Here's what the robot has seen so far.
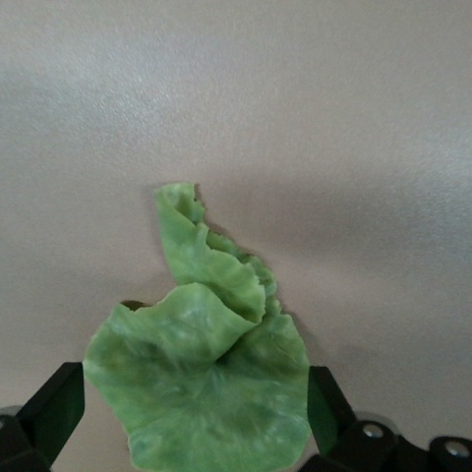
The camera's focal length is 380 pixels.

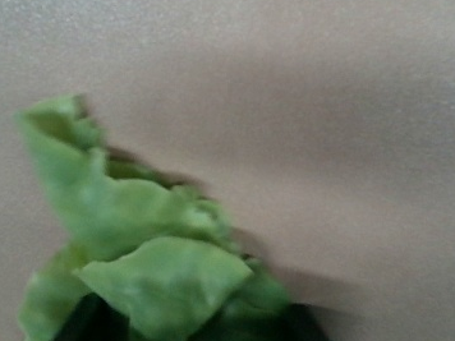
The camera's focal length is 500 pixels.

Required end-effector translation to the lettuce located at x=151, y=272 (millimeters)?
9 mm left, then 33 mm up, then 33 mm back
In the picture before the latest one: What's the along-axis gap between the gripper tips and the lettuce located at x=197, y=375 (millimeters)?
11 mm
